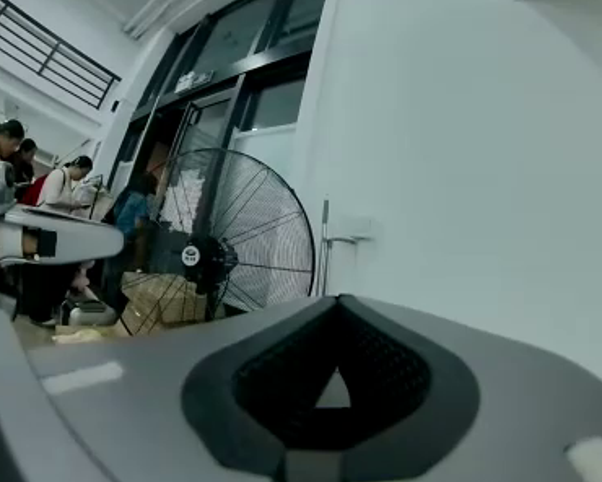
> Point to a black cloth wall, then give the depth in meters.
not found
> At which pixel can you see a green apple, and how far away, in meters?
no green apple in this image
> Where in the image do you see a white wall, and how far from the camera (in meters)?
x=555, y=178, 0.5 m
